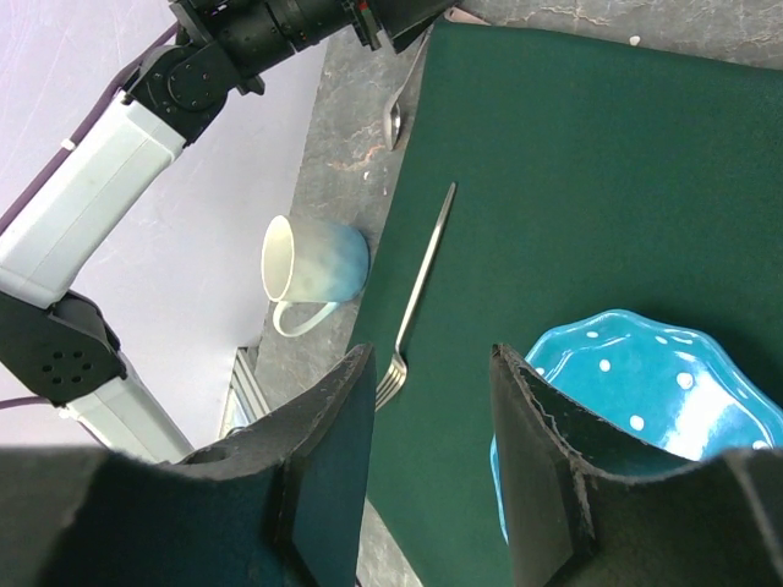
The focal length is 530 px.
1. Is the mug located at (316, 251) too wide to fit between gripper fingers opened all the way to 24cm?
no
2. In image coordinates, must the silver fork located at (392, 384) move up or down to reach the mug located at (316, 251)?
up
